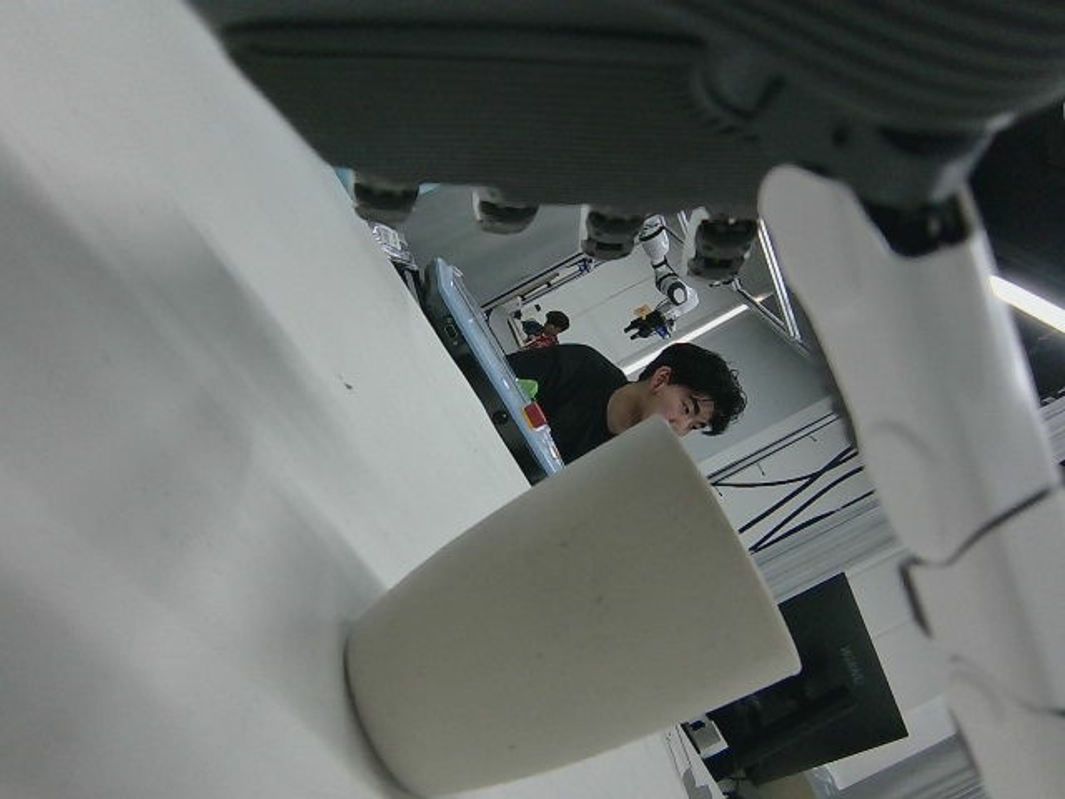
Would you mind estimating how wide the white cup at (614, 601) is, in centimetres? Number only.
6.7
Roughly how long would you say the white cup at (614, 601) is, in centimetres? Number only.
10.6
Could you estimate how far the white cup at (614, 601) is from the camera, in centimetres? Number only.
17.9
